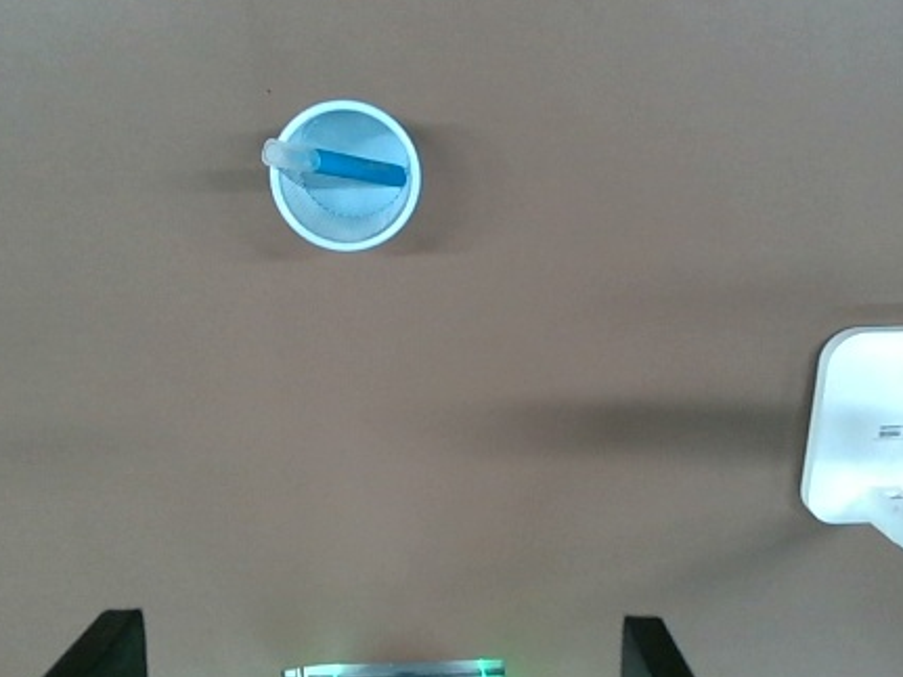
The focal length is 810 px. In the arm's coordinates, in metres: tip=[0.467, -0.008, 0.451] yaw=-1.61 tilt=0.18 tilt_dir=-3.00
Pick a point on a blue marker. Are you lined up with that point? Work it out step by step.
Blue marker: at (348, 166)
Going straight down, the gripper lands at: (403, 246)
Gap right in the picture ≈ -0.033 m
Gap up in the picture ≈ 0.064 m
Picture right, in the arm's axes = (cos(yaw), sin(yaw)) = (cos(-1.61), sin(-1.61)) = (-0.039, -0.999)
Picture up, in the arm's axes = (-sin(yaw), cos(yaw)) = (0.999, -0.039)
Move = gap right × picture right + gap up × picture up = -0.033 × (-0.039, -0.999) + 0.064 × (0.999, -0.039) = (0.065, 0.030) m
Target = tip + move = (0.467, -0.008) + (0.065, 0.030) = (0.532, 0.022) m
Distance to move = √(0.065² + 0.030²) = 0.072 m
Lined up (within 0.02 m)? 0.072 ≥ 0.02, so no
